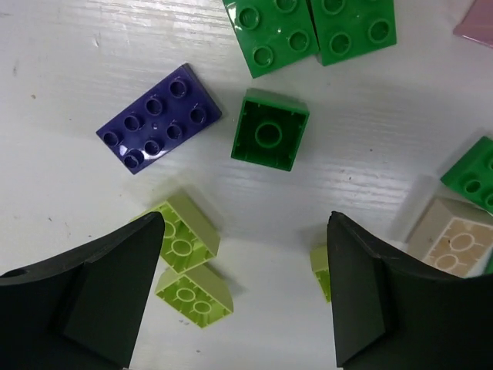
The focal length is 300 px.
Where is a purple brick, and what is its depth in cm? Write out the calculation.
Location: (177, 108)
Opposite edges: (140, 97), (177, 145)
Apparent size = √((177 - 140)² + (145 - 97)²) = 61 px
Actual size ≈ 3.0 cm
Distance from the camera = focal length × actual size / apparent size = 300 × 3.0 / 61 = 14.8 cm
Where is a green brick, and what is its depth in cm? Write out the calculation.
Location: (197, 293)
Opposite edges: (166, 269), (227, 314)
Apparent size = √((227 - 166)² + (314 - 269)²) = 76 px
Actual size ≈ 5.3 cm
Distance from the camera = focal length × actual size / apparent size = 300 × 5.3 / 76 = 20.9 cm
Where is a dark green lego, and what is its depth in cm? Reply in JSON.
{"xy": [470, 177], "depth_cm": 16.3}
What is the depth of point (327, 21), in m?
0.12
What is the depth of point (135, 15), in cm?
14.4
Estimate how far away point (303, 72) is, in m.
0.15
